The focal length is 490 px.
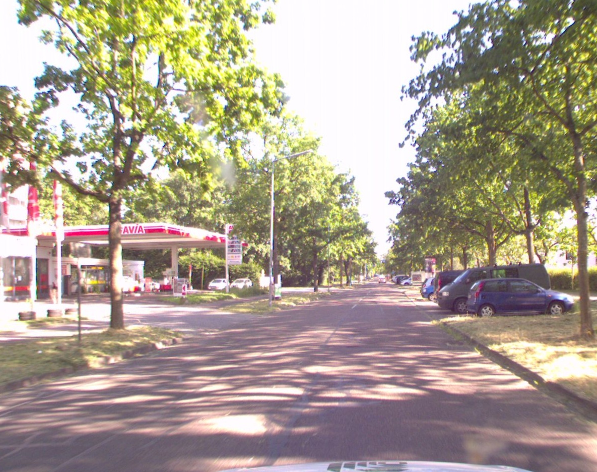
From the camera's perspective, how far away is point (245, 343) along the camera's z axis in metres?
13.1

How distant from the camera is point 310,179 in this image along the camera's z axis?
3391 cm

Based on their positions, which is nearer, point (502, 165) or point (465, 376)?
point (465, 376)

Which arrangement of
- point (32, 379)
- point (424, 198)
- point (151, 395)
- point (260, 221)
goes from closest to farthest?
1. point (151, 395)
2. point (32, 379)
3. point (260, 221)
4. point (424, 198)

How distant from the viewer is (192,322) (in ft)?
68.9

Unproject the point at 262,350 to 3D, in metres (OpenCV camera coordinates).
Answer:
(-0.77, 2.62, 11.29)

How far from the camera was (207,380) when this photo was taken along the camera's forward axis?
8.00 meters

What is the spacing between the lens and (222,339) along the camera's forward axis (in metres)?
14.9

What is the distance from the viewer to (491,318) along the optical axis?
49.5 ft

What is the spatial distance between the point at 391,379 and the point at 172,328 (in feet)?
43.7

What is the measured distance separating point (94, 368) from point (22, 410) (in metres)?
3.73

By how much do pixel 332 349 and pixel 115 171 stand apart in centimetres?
866

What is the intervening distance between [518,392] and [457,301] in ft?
45.0

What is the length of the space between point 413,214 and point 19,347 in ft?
105

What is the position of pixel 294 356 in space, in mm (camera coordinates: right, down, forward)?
(-25, 2410, 9845)

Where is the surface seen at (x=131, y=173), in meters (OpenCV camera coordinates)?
(-4.67, -1.72, 15.04)

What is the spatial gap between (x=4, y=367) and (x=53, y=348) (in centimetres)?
222

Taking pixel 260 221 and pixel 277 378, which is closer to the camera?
pixel 277 378

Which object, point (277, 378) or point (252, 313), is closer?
point (277, 378)

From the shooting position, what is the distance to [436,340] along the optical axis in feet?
38.8

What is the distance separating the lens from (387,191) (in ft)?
135

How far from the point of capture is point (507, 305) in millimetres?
16307

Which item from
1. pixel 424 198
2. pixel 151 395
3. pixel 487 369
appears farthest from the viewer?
pixel 424 198
